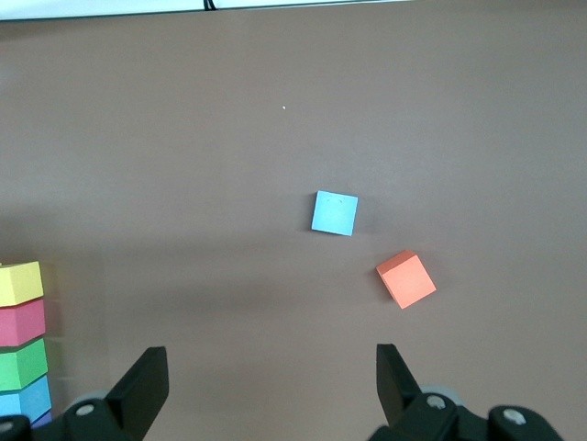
<question>What's the distance between the spot at 131,259 and the spot at 2,289, in inches? Leave out the unit.</question>
<answer>7.4</answer>
<question>How far does the camera sit from the spot at 237,130, in inches? Leave out the unit.</question>
<answer>23.1</answer>
<question>How far into the scene is the spot at 515,361, counting from the camera, in inches? Leave out the unit.</question>
<answer>23.4</answer>
<question>Can you measure the spot at 237,130 to the spot at 260,344, in inches? Leave out the unit.</question>
<answer>14.2</answer>
<question>How far from the camera would you say the spot at 131,259 is, in inches? Leave out the unit.</question>
<answer>23.7</answer>
<question>camera to the spot at 260,344 distance pls
Use inches. Leave out the unit.</question>
<answer>23.8</answer>
